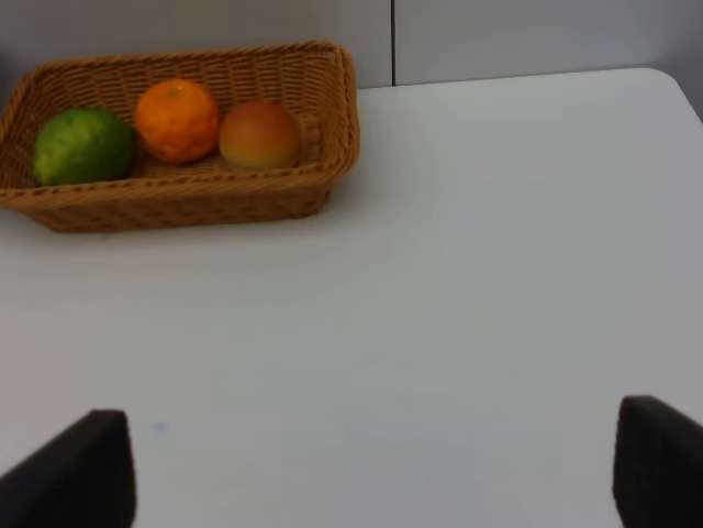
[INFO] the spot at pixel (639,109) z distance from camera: 62.6 cm.
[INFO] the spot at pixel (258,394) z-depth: 44.2 cm.
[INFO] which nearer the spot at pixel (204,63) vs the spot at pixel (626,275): The spot at pixel (626,275).
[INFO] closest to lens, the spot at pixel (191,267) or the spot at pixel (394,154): The spot at pixel (191,267).
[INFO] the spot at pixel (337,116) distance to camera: 55.9 cm.
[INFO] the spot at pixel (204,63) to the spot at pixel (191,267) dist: 21.0 cm.
